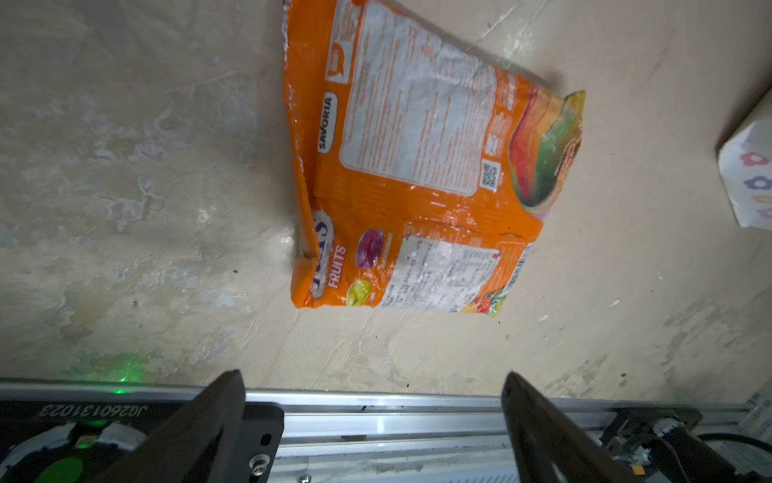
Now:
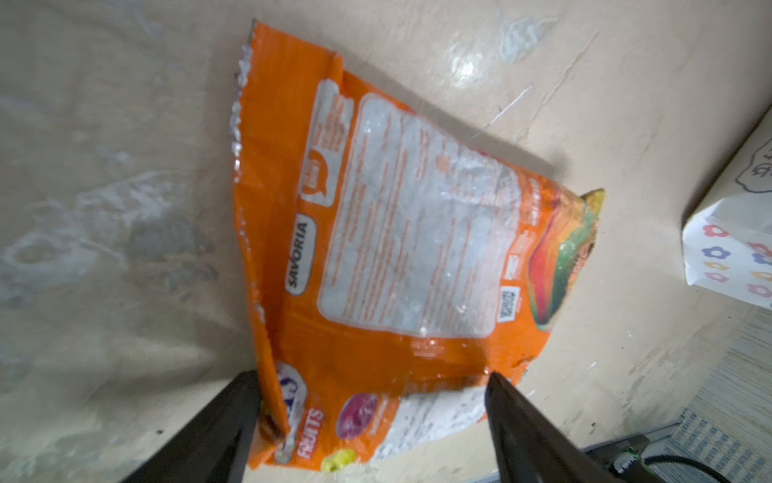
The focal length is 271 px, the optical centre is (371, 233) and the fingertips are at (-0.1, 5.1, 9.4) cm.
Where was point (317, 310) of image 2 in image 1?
[339, 161]
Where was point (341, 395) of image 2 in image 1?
[358, 231]
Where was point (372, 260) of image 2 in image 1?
[376, 119]
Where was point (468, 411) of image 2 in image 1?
[461, 269]
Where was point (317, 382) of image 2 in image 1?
[341, 222]
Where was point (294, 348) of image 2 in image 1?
[324, 195]
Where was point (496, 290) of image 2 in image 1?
[476, 159]
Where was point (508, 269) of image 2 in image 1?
[488, 144]
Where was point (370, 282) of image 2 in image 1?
[375, 137]
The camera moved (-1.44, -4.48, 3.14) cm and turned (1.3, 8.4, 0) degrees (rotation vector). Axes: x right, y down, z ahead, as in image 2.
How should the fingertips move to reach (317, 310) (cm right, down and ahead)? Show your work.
Match in image 1: (339, 161)
Lens distortion: small, but non-square pixels can throw off triangulation
Depth by eye: about 7.6 cm
Right of the camera: about -1.5 cm
Down from the camera: about 2.0 cm
Offset = (right, down, depth) - fingertips = (-1.5, 2.0, 7.6) - (-0.1, 5.1, 9.4) = (-1.4, -3.1, -1.8) cm
If I closed now, would that point be between the fingertips? no
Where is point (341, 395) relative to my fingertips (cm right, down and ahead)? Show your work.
Match in image 1: (358, 231)
Lens distortion: small
With the camera's turn undone = (358, 231) rotated by (-1.3, -8.4, 0) degrees = (318, 237)
Shift in y = 237 - 395 = -158 px
Pixels from centre = 237 - 233 = 4 px
Depth = (focal length * move down - pixels from centre * move ahead) / shift = (271 * (-4.48) - 4 * 3.14) / (-158) = (-1214.08 - 12.56) / (-158) = -1226.64 / (-158) = 7.8 cm
Right of the camera: about -0.8 cm
Down from the camera: about 4.3 cm
Offset = (right, down, depth) - fingertips = (-0.8, 4.3, 7.8) - (-0.1, 5.1, 9.4) = (-0.7, -0.8, -1.6) cm
If I closed now, would that point be between the fingertips? maybe
